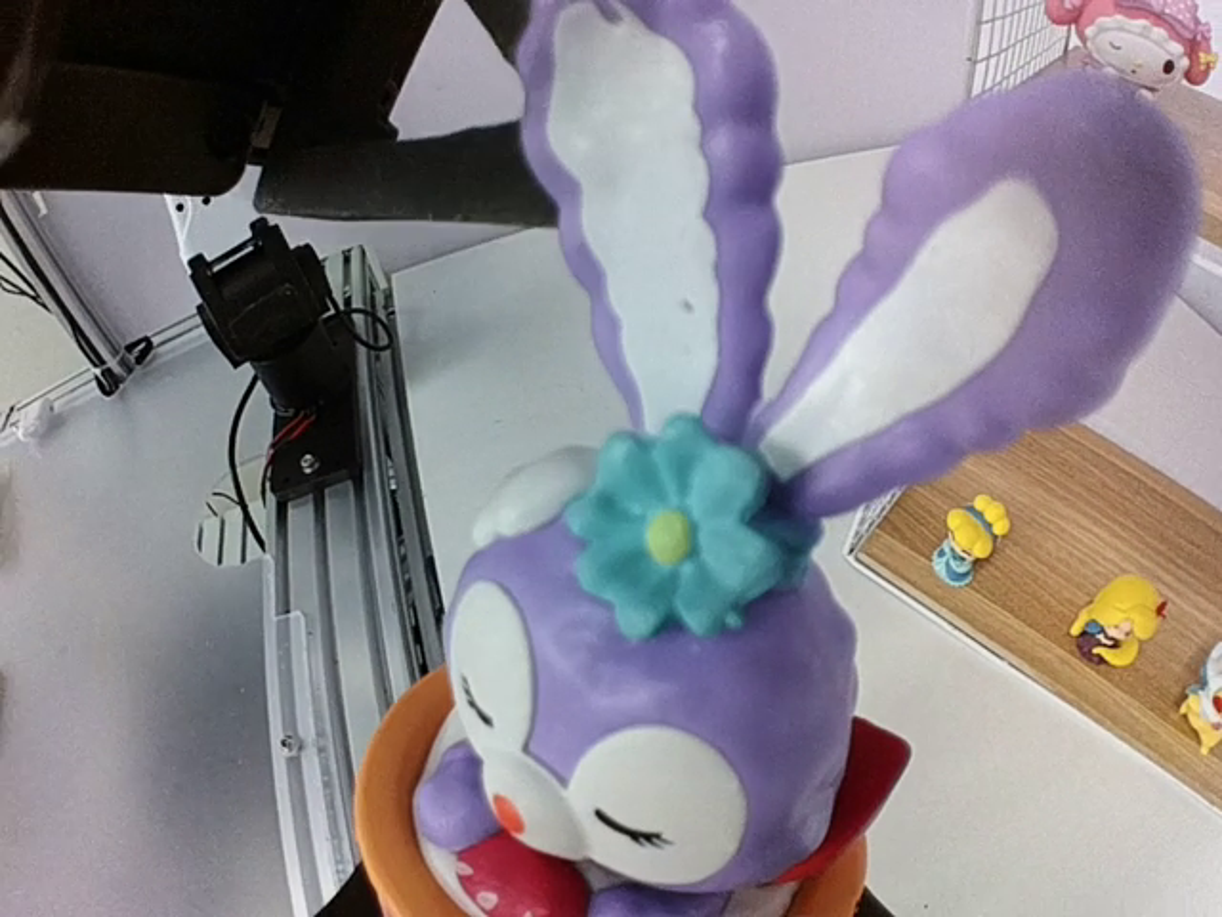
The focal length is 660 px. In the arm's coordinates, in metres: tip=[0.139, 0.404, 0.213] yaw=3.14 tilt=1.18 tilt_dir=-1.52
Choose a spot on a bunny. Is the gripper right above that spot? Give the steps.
Bunny: at (669, 726)
Going straight down, the gripper lands at: (593, 794)
Error right in the image: about 0.014 m
Error up in the image: about -0.005 m (as if seen from straight overhead; perspective puts the point's pixel above the landing spot)
Image right, in the arm's axes = (cos(yaw), sin(yaw)) = (cos(3.14), sin(3.14)) = (-1.000, 0.002)
Image up, in the arm's axes = (-sin(yaw), cos(yaw)) = (-0.002, -1.000)
Move = error right * image right + error up * image up = 0.014 * (-1.000, 0.002) + (-0.005) * (-0.002, -1.000) = (-0.014, 0.005) m
New position = tip + move = (0.139, 0.404) + (-0.014, 0.005) = (0.125, 0.409) m
Distance to move = sqrt((-0.014)^2 + 0.005^2) = 0.015 m
Lined up (within 0.02 m)? 0.015 < 0.02, so yes
